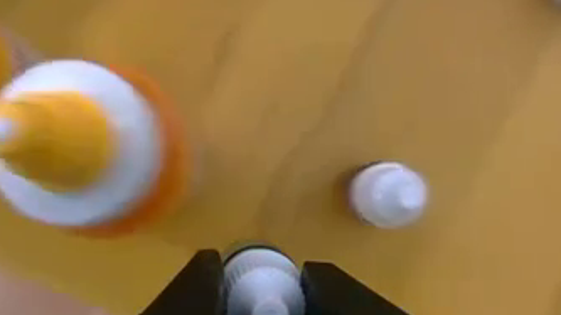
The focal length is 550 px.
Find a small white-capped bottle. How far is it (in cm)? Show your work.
Pixel: (388, 187)
Opposite edges: (349, 195), (427, 195)
Span in the image = 427 - 349 = 78 px
Real span ~ 1.9 cm
Distance = focal length * real span / span in the image = 550 * 1.9 / 78 = 13.4 cm
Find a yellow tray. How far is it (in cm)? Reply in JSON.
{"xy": [351, 36], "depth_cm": 18.0}
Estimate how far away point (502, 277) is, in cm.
17.8
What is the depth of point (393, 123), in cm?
18.0
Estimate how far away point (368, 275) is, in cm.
17.9
